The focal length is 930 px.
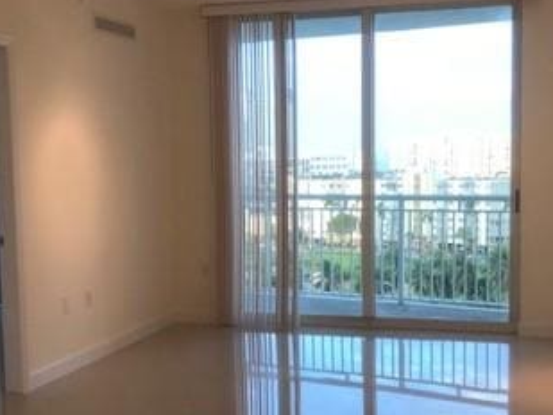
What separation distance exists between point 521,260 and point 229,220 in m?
2.17

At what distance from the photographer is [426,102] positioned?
6.80m

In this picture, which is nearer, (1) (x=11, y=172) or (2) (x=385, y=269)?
(1) (x=11, y=172)

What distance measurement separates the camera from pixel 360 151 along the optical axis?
698 centimetres

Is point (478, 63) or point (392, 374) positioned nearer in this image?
point (392, 374)

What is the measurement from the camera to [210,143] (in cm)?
721

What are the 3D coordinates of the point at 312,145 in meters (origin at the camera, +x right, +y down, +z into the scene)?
(0.27, -0.46, 7.07)

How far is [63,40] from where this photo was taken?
567cm

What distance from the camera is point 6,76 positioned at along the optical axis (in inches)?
201

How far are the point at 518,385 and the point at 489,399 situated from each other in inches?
14.9

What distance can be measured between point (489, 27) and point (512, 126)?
2.35 feet

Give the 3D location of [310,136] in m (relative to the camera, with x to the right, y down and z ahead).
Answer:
(0.26, -0.53, 7.06)

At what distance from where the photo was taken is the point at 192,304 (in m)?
7.35

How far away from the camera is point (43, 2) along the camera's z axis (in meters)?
5.44

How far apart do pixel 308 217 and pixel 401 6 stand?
67.1 inches

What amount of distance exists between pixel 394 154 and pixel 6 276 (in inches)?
121

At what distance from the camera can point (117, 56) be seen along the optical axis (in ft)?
21.1

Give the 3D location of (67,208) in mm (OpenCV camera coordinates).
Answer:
(-1293, 7, 5741)

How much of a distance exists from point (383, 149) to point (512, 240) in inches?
45.4

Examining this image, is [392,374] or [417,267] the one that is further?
[417,267]

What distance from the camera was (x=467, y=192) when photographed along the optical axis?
688cm
